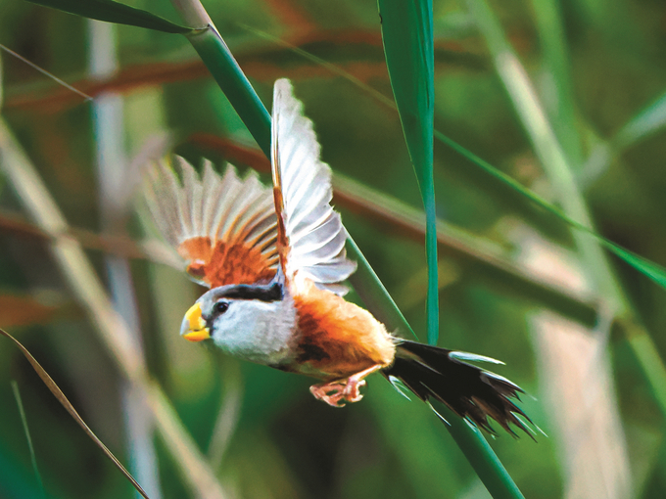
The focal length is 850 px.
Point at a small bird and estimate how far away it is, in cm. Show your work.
Location: (301, 279)
Opposite edges: (154, 161), (527, 431)
Size in pixels = √((527 - 154)² + (431 - 161)²) = 460 px
Physical size ≈ 18.0 cm
Depth = focal length × physical size / size in pixels = 850 × 18.0 / 460 = 33.3 cm
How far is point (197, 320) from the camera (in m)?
0.32
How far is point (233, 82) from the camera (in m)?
0.31
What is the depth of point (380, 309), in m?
0.34
